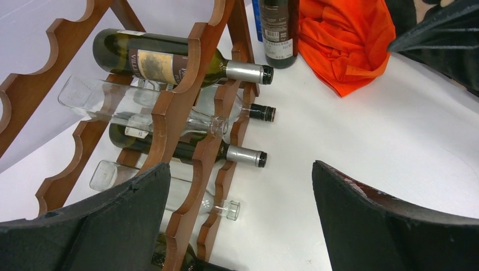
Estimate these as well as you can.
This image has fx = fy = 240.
| left/right shift for the dark wine bottle near column 277, row 47 | 7.3 cm to the right |
| left/right shift for the wine rack near column 24, row 87 | 25.6 cm to the left |
| fingers to the dark wine bottle near column 277, row 47 forward along the gripper's pointing direction | 37.3 cm |
